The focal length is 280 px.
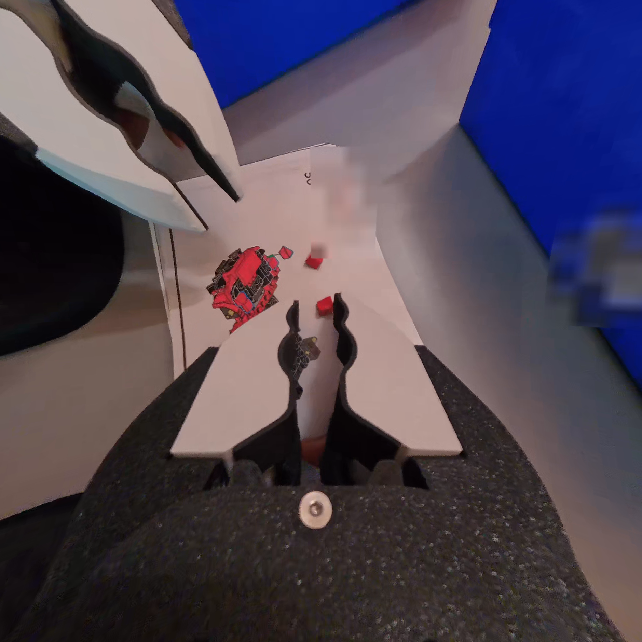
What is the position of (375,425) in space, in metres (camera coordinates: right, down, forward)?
(0.014, 0.026, 0.068)

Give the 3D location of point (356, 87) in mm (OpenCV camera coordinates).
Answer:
(26, -171, 201)

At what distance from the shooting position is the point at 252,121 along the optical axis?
194mm

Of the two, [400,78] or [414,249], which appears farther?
[400,78]

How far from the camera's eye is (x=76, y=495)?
13.3 centimetres

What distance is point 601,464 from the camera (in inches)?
5.39

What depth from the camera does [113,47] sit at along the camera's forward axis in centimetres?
9.8

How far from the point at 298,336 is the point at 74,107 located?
12.2 centimetres

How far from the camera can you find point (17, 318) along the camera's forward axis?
142 mm

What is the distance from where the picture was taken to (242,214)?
0.568 feet

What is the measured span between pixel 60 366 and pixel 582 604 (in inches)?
8.43

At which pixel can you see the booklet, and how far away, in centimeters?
[277,211], 17.4 centimeters

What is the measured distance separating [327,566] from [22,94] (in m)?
0.15

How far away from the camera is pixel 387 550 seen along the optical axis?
45 mm

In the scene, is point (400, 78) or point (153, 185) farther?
point (400, 78)

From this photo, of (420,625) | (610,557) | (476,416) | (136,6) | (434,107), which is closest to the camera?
(420,625)

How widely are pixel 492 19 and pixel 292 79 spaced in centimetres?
12.8

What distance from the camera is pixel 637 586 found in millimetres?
124
